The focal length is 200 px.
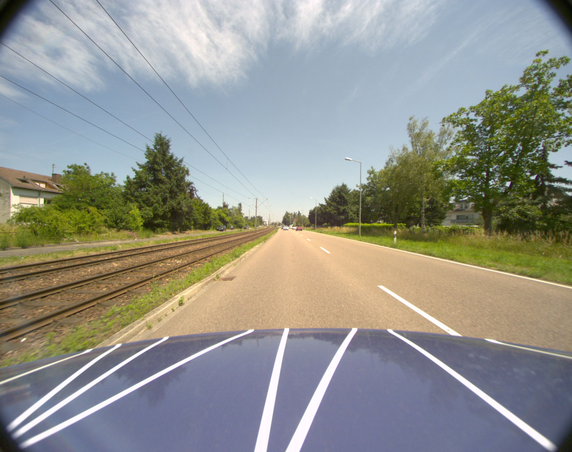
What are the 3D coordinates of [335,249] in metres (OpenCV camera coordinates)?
(3.21, 1.44, 13.36)

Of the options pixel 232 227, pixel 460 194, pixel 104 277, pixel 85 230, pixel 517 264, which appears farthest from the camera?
pixel 232 227

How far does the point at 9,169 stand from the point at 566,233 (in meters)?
68.8

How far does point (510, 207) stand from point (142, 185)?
40.9 meters

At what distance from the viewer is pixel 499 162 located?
1476cm

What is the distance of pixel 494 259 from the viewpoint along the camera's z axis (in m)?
8.56

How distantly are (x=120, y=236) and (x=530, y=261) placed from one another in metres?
29.0

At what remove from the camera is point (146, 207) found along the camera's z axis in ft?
90.4

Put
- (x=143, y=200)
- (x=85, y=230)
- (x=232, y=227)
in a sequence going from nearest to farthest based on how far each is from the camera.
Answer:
(x=85, y=230) < (x=143, y=200) < (x=232, y=227)

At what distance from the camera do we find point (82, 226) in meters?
17.2

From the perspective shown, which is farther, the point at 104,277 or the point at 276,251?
the point at 276,251

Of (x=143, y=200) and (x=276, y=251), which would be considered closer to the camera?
(x=276, y=251)

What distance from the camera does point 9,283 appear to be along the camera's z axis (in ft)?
17.1

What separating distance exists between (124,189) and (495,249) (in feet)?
136

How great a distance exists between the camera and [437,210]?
36477 millimetres

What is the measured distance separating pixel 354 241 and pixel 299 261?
11996 millimetres

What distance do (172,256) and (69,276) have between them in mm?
4362

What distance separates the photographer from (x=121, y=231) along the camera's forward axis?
72.0 feet

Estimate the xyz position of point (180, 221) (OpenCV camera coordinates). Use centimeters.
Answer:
(-1753, -103, 3307)

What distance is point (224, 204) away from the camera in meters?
62.9

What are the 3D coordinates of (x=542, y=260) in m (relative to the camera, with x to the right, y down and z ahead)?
(10.27, 1.31, 8.09)

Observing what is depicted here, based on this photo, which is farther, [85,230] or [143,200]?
[143,200]

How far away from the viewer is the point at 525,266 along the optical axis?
700 centimetres
